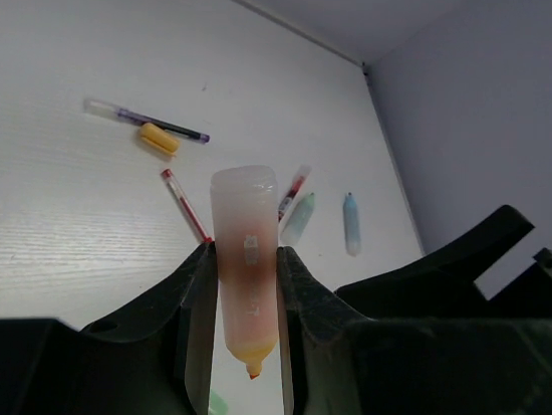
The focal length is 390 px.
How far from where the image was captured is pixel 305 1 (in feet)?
2.279

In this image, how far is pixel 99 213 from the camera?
1.131ft

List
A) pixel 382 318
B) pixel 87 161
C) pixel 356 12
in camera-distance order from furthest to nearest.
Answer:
1. pixel 356 12
2. pixel 87 161
3. pixel 382 318

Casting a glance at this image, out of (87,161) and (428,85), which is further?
(428,85)

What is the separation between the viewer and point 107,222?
1.138 feet

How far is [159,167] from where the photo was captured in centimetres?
40.7

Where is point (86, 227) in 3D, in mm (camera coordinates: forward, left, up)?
(332, 163, -17)

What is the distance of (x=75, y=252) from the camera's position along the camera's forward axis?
0.318 m

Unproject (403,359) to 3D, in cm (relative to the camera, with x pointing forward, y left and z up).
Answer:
(3.3, -1.1, -1.3)

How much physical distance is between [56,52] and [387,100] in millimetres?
706

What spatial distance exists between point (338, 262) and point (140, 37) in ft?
1.271

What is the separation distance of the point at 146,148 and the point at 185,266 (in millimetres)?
315

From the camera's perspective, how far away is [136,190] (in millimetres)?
379

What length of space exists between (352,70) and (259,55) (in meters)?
0.299

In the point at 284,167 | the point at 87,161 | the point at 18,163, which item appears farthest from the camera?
the point at 284,167

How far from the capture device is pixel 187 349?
0.086 metres

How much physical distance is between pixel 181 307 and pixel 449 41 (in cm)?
88.9

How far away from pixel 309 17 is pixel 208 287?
2.389 ft

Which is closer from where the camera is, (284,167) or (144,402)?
(144,402)

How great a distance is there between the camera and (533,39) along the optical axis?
702mm

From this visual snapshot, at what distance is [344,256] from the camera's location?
1.900 ft

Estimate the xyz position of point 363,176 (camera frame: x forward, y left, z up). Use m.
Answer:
(0.705, -0.156, 0.055)

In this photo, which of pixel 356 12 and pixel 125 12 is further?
pixel 356 12
